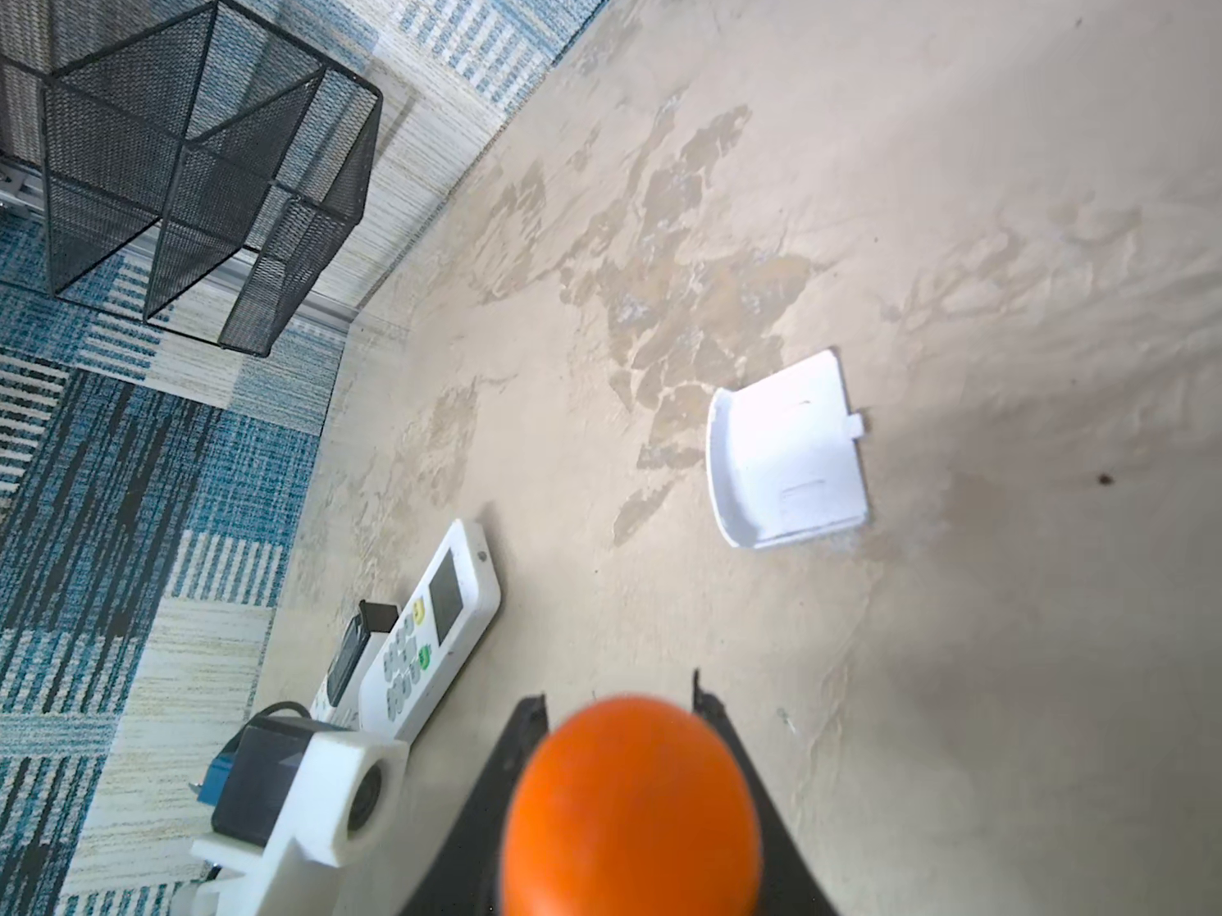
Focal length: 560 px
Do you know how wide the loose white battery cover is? I'd put it at 4.8 cm.
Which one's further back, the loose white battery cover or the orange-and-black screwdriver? The loose white battery cover is the more distant one.
